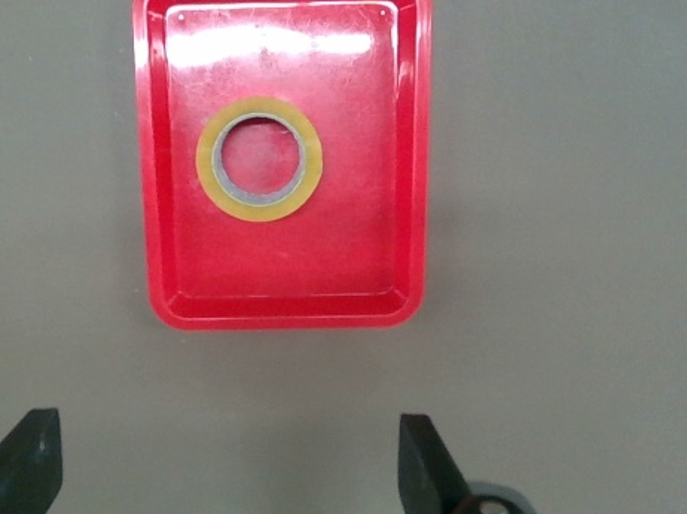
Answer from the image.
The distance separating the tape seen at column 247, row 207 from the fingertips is 362 mm.
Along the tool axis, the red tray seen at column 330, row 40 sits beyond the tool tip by 394 mm.
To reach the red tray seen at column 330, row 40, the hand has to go right.
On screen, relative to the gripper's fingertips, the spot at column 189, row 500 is lower.
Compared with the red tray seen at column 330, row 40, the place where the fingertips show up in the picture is lower.
